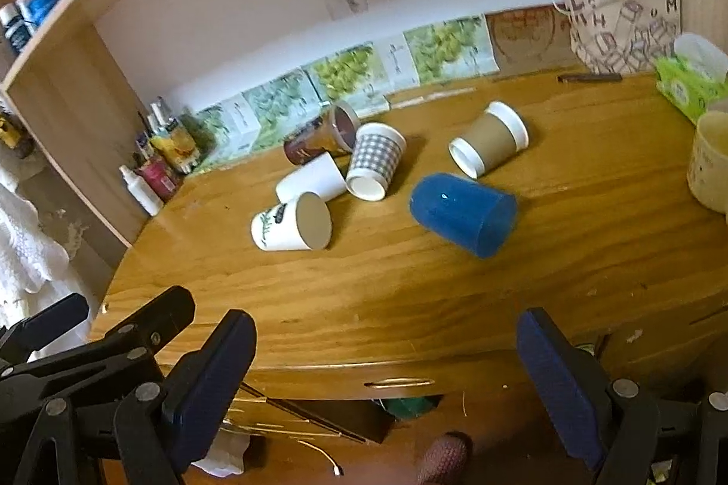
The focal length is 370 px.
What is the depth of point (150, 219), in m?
0.700
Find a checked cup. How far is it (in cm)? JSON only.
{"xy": [375, 161], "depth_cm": 46.4}
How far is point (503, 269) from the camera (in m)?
0.356
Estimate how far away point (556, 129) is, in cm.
47.2
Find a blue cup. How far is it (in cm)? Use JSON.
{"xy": [463, 213], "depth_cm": 35.3}
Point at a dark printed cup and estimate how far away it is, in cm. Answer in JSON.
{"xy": [322, 140], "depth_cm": 54.5}
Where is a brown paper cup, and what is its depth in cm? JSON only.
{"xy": [490, 140], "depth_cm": 42.3}
